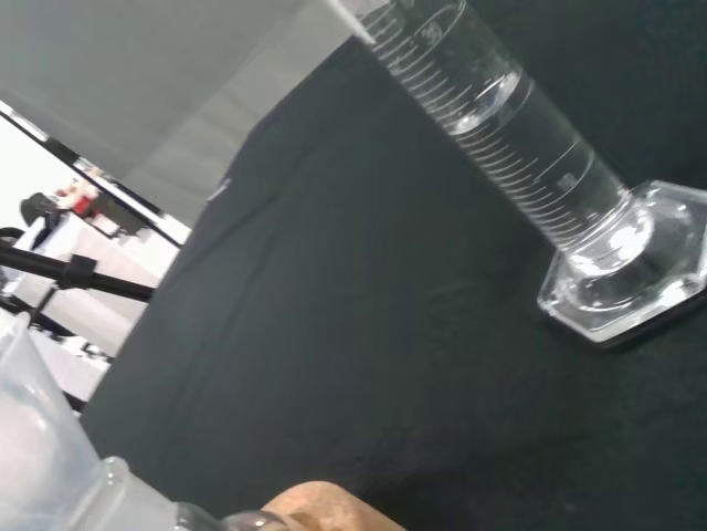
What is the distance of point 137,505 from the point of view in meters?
0.17

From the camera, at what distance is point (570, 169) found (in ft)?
0.63

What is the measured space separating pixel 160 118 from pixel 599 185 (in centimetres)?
170.4

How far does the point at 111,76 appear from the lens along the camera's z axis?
1.67 meters

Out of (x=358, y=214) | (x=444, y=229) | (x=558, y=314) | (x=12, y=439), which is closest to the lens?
(x=12, y=439)

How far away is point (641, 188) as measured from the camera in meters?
0.23

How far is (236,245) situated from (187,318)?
80mm

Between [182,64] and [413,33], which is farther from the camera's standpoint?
[182,64]

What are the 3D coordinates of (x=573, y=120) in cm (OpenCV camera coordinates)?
(9.6, -6.5, 30.1)

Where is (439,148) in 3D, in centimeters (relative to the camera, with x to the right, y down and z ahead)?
(4.8, -6.9, 39.6)

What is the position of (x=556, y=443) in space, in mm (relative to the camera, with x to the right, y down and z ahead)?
(57, 50, 193)

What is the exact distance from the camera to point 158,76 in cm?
163.6

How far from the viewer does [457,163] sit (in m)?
0.36

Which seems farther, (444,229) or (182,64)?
(182,64)

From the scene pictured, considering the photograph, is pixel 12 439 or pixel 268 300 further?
pixel 268 300

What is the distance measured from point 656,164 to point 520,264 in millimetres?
59

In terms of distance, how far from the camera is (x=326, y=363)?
330 mm

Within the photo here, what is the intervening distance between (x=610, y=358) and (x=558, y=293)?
0.03 meters

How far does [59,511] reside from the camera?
0.16m

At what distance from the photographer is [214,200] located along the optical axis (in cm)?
82.0

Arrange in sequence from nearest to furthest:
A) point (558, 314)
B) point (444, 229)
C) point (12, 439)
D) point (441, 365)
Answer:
point (12, 439), point (558, 314), point (441, 365), point (444, 229)

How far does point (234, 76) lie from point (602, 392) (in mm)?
1509

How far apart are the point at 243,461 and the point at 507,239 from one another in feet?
0.55
